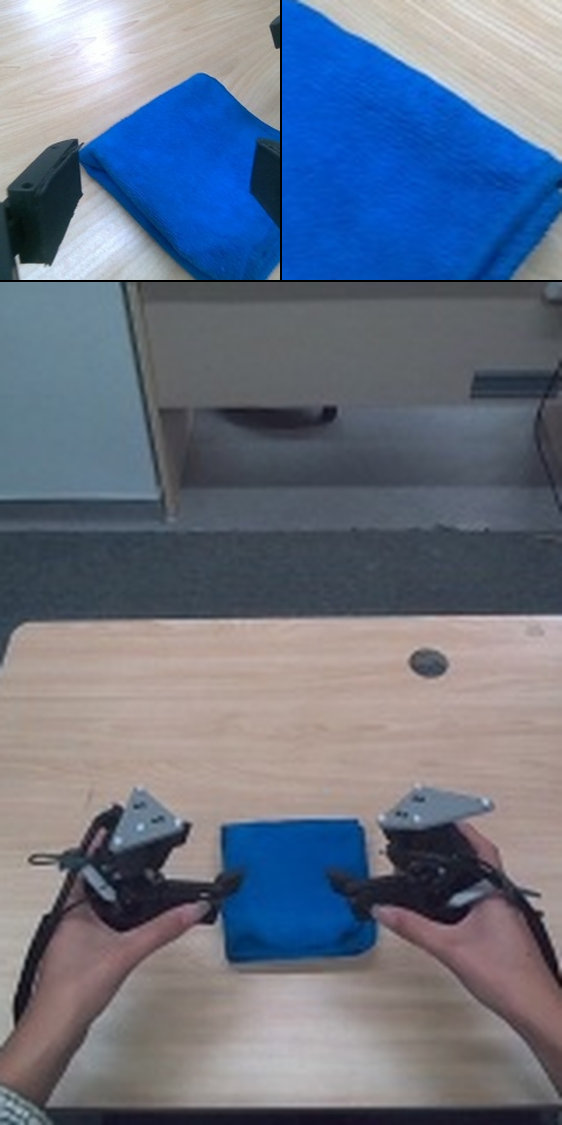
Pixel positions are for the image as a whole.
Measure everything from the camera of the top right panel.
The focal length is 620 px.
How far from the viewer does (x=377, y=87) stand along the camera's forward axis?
18.9cm

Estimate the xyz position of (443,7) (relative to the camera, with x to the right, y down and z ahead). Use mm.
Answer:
(7, -52, 248)

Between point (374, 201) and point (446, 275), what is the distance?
29mm

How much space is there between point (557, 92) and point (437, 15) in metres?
0.06

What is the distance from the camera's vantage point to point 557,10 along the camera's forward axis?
0.819ft

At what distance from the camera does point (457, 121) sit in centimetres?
18.2

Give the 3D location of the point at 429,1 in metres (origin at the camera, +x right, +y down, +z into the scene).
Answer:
(0.002, -0.055, 0.249)

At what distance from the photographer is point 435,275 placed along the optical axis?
0.526 ft

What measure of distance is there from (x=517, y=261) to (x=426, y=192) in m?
0.03

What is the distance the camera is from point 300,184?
0.580 ft

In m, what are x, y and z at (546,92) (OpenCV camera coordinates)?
(0.042, -0.016, 0.225)

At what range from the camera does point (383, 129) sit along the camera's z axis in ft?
0.60

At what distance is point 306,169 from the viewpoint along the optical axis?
0.18 m

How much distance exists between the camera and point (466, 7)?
0.25 metres

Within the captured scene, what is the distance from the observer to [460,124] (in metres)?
0.18

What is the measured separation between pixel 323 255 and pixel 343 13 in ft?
0.37
